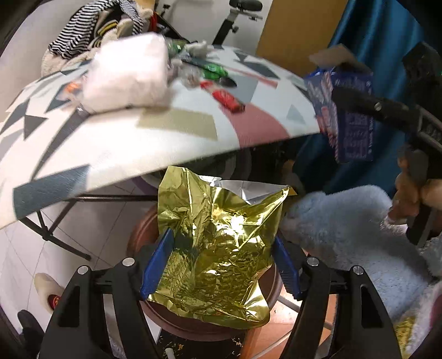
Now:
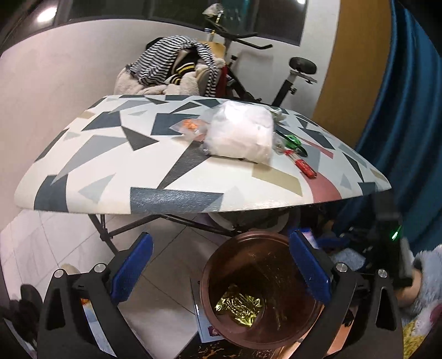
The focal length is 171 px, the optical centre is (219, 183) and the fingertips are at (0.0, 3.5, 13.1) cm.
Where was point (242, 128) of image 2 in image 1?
[117, 68]
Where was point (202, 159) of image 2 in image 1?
[81, 123]
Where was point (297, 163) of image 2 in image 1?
[215, 95]
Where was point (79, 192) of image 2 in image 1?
out of view
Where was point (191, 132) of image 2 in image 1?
[72, 95]
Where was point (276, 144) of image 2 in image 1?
[187, 77]
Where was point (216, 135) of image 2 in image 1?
[87, 88]
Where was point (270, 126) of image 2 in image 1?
[160, 54]
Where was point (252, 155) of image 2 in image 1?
[136, 97]
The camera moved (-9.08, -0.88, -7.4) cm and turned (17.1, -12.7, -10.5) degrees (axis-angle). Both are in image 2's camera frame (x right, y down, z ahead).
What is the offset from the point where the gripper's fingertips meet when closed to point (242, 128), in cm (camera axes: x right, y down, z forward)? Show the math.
Match in image 1: (117, 68)
Lens distortion: too large to triangulate
Depth ≈ 25.1 cm
Right of the camera ≈ 3.5 cm
Down from the camera ≈ -8.5 cm
From the fingertips = (right, down, depth) - fingertips = (3.5, -8.5, 25.1) - (0.0, 3.5, 13.1) = (3.5, -12.0, 12.0) cm
Between the fingers? no
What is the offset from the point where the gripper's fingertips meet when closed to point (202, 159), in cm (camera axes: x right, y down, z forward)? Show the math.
Match in image 1: (81, 123)
Lens distortion: too large to triangulate
Depth ≈ 26.9 cm
Right of the camera = (x - centre x) × depth / focal length = (202 - 219) × 26.9 / 171 = -2.7 cm
Down from the camera = (y - centre y) × depth / focal length = (159 - 183) × 26.9 / 171 = -3.8 cm
From the fingertips = (right, down, depth) - fingertips = (-2.7, -3.8, 26.9) - (0.0, 3.5, 13.1) = (-2.7, -7.3, 13.8) cm
Between the fingers? no
